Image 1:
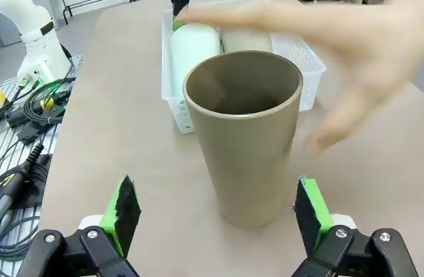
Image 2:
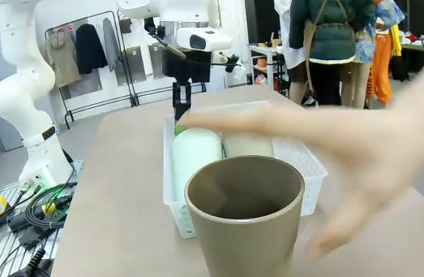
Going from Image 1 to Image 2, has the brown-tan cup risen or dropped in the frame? Dropped.
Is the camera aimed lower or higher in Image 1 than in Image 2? Lower.
